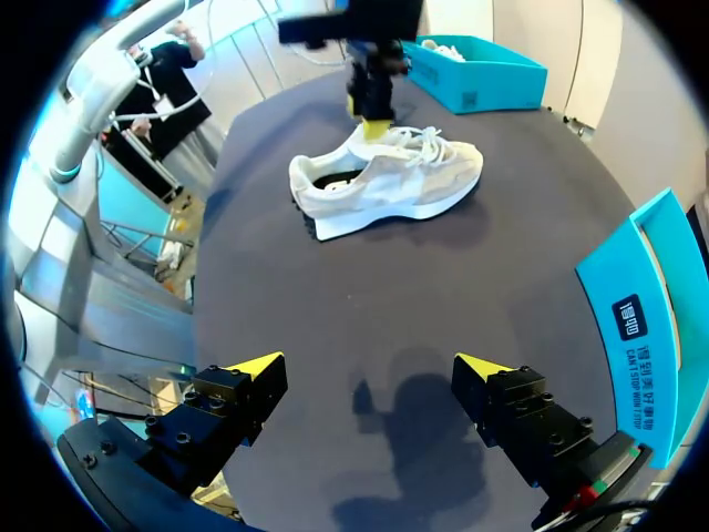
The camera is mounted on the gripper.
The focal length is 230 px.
**How far apart, point to point, are the spot at (312, 151) and the spot at (297, 81)?
A: 171.3 cm B: 107.4 cm C: 273.0 cm D: 67.4 cm**
A: 171.3 cm

**Which has the lower depth value, the spot at (392, 131) or the spot at (312, 151)?
A: the spot at (312, 151) B: the spot at (392, 131)**
B: the spot at (392, 131)

**So how far away from us is the spot at (258, 270) in this picture?
A: 17.9 cm B: 35.4 cm**
B: 35.4 cm

**Compared to the spot at (244, 313), how much farther from the lens is the spot at (297, 81)?
A: 52.5 cm B: 106.7 cm**
B: 106.7 cm

